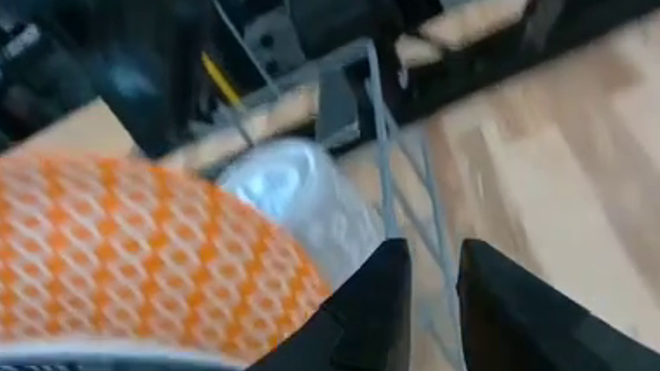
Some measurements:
Q: What is the direct line distance between the point at (541, 257) and the point at (617, 141) (inches)? Leave out the unit.
A: 4.2
Q: If I'm looking through this camera, how far away is the point at (593, 130) (inches)? Leave out the unit.
A: 15.9
Q: Determine whether the point at (355, 54) is located at a distance greater than 12 inches from the camera.
A: Yes.
